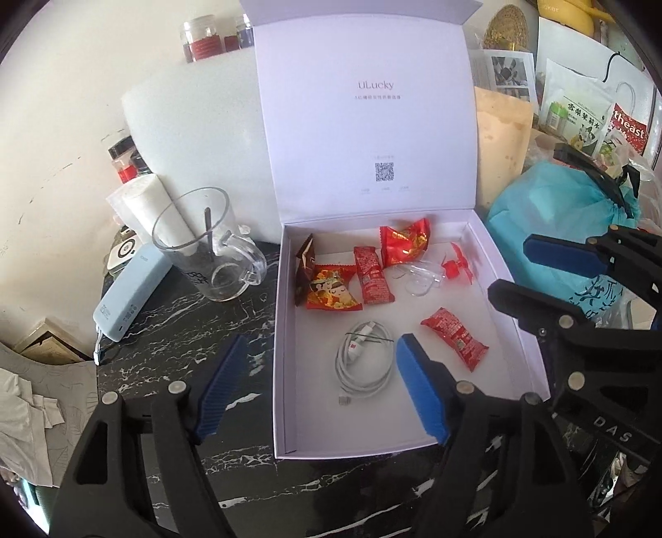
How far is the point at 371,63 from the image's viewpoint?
0.186 metres

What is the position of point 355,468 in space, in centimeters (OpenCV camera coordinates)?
(2.8, 17.5, 16.7)

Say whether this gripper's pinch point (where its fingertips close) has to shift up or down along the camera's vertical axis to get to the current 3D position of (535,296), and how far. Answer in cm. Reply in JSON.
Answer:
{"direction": "up", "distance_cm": 2.2}

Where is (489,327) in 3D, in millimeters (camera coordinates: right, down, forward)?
(179, 66, 227)

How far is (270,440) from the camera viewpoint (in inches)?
7.45

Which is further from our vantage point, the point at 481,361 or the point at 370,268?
the point at 370,268

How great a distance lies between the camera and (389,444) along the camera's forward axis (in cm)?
17.6

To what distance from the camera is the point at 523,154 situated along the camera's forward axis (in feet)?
0.670

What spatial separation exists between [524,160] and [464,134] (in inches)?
3.45

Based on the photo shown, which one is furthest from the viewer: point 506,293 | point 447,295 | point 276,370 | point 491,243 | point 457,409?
point 447,295

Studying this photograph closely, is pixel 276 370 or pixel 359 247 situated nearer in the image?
pixel 276 370

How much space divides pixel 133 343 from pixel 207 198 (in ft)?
0.711

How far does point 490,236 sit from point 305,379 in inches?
9.44

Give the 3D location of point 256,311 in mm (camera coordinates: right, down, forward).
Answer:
(-74, 50, 275)

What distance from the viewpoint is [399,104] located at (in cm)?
20.5

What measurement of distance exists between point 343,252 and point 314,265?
5.3cm

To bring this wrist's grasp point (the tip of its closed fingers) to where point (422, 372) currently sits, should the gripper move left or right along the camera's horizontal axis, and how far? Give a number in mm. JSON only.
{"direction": "right", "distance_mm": 37}

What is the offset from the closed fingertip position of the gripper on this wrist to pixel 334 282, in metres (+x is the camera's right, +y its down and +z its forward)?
(0.012, -0.018, 0.120)

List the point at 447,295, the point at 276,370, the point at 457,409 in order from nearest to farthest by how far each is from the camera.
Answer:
the point at 457,409
the point at 276,370
the point at 447,295

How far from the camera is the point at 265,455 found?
18.0 cm

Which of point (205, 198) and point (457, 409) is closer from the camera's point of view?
point (457, 409)

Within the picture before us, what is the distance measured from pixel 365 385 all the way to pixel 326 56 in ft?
1.029

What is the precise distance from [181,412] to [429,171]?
0.907 ft

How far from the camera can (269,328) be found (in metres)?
0.261

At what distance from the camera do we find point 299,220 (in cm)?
26.8

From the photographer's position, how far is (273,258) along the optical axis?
0.319 meters

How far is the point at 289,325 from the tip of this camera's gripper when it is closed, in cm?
11.0
